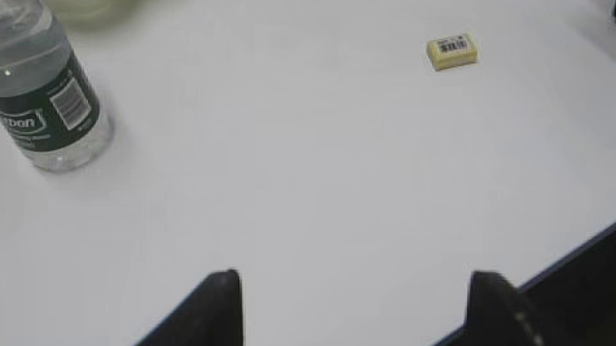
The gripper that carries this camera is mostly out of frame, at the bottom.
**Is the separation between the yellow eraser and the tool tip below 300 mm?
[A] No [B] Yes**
A

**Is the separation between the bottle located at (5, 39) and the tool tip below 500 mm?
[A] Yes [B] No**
A

